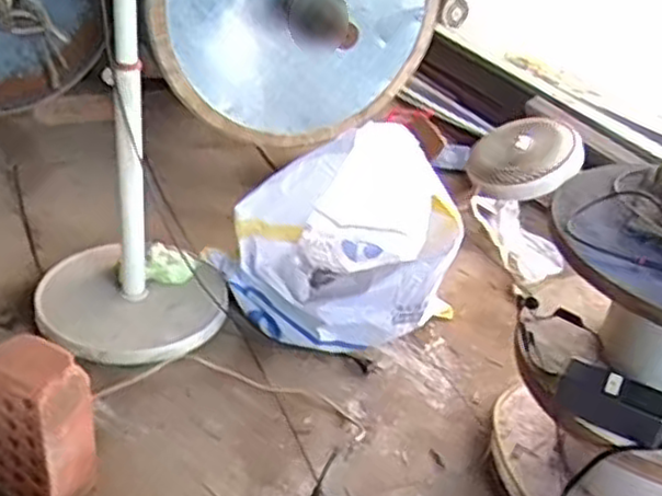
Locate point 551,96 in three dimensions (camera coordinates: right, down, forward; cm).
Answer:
(56.0, -38.3, 197.9)

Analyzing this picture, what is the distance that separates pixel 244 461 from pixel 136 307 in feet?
1.203

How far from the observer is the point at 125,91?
1178mm

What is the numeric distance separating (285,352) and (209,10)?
73.7 centimetres

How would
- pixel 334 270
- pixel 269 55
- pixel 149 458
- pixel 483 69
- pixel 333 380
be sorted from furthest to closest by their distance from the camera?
pixel 483 69 → pixel 269 55 → pixel 334 270 → pixel 333 380 → pixel 149 458

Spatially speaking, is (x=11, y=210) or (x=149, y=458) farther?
(x=11, y=210)

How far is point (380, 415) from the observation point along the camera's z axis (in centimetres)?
123.6

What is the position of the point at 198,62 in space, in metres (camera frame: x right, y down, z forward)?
(-0.277, -0.389, 1.651)

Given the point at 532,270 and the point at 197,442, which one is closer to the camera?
the point at 197,442

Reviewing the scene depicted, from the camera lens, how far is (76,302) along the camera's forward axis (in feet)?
4.334

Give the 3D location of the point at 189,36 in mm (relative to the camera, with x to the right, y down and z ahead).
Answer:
(-290, -432, 1608)

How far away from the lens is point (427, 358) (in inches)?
53.54

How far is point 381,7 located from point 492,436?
0.974m

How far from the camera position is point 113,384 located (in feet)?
4.039

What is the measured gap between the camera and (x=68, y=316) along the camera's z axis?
4.244ft

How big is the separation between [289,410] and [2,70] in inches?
41.97

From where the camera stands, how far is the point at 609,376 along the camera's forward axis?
0.922m

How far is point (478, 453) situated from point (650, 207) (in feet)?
1.503

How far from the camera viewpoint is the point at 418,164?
4.384ft

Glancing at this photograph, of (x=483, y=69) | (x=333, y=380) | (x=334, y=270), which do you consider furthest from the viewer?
(x=483, y=69)

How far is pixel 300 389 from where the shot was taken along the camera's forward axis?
4.135ft

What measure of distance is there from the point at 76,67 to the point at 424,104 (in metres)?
0.927

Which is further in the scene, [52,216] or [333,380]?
[52,216]
